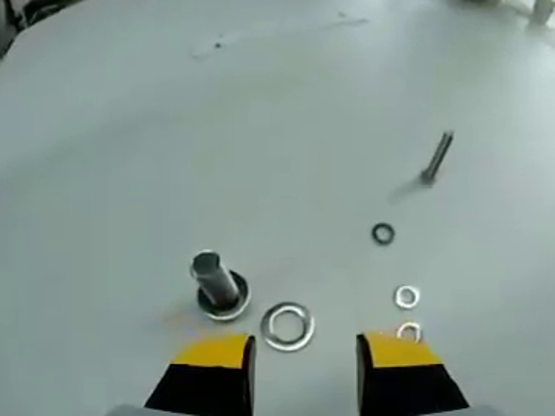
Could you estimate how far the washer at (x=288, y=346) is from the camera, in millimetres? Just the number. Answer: 201
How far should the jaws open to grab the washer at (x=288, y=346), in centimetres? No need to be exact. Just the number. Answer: 4
